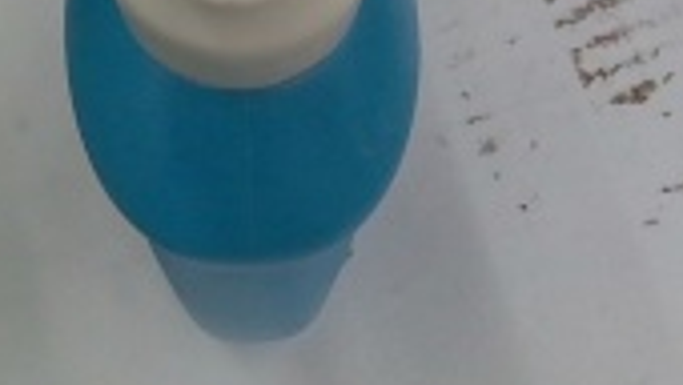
(1) From where the camera sits, does the surface at (x=158, y=62) lie nearer than the surface at (x=423, y=346)? Yes or no?
Solution: Yes
(2) Which is nearer to us in this shot, the surface at (x=94, y=122) or the surface at (x=644, y=194)?
Solution: The surface at (x=94, y=122) is closest.
(3) What's the camera's distance to the surface at (x=668, y=366)? Answer in m.
Solution: I'd estimate 0.285 m.
(4) Estimate the distance from the camera to the surface at (x=604, y=194). Answer in m.
Solution: Roughly 0.295 m from the viewpoint.
